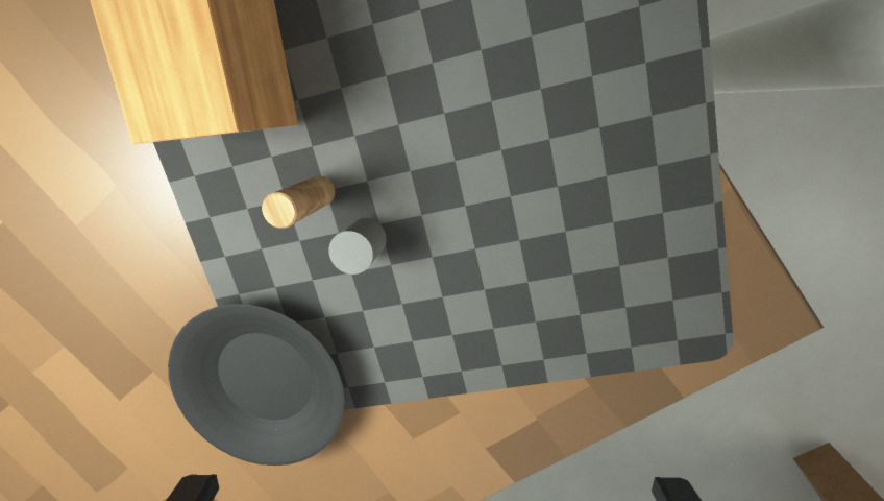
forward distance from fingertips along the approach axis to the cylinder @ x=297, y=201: 7 inches
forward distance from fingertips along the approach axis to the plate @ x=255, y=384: 9 inches
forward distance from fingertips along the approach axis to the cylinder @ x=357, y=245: 7 inches
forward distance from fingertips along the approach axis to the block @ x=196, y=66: 7 inches
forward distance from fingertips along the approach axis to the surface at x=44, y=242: 10 inches
